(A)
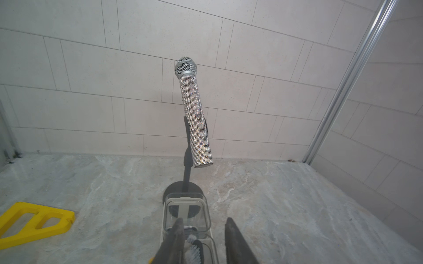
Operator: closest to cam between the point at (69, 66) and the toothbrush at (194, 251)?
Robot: toothbrush at (194, 251)
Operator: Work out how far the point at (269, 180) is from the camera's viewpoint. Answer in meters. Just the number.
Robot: 0.539
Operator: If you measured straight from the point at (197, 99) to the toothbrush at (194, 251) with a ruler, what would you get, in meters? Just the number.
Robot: 0.236
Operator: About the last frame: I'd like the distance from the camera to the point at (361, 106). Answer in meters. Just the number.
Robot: 0.556
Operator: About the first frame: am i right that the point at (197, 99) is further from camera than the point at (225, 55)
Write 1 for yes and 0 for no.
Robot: 0
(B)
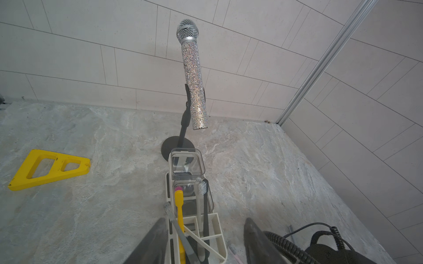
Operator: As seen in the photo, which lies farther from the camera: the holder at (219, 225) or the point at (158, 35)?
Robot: point at (158, 35)
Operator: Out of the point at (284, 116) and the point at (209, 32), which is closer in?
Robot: point at (209, 32)
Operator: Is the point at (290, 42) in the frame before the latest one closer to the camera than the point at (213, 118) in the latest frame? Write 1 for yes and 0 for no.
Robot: 1
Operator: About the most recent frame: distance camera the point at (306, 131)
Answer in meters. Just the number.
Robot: 0.743
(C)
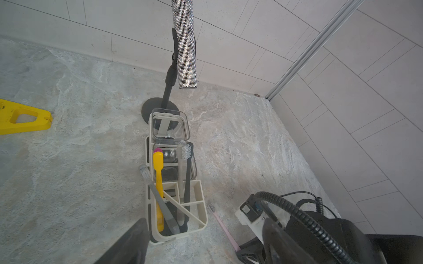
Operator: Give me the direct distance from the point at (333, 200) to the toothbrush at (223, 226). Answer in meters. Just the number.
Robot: 0.545
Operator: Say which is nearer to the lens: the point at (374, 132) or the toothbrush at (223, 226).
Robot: toothbrush at (223, 226)
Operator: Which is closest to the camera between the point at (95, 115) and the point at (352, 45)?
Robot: point at (95, 115)
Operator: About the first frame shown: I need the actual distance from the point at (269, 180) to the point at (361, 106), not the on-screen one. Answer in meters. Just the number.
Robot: 0.436
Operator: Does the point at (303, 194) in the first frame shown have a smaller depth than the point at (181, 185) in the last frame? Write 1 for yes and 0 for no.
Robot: 0
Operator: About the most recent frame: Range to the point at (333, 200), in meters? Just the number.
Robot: 0.599
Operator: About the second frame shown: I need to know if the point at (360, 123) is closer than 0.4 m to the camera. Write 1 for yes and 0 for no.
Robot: 0
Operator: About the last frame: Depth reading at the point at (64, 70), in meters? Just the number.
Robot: 0.391
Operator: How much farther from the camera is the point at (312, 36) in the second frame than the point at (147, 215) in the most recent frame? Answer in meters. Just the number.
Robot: 0.342
